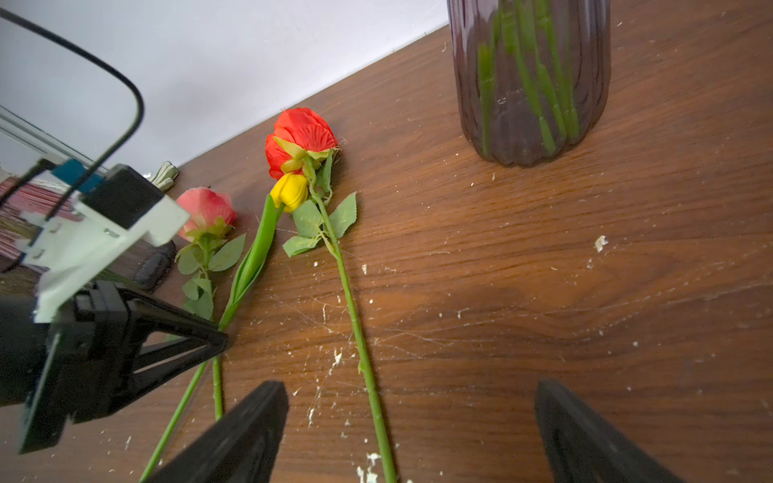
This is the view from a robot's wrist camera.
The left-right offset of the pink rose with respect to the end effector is 0.240 meters to the left.
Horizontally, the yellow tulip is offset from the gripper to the left.
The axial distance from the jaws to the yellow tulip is 0.232 meters.
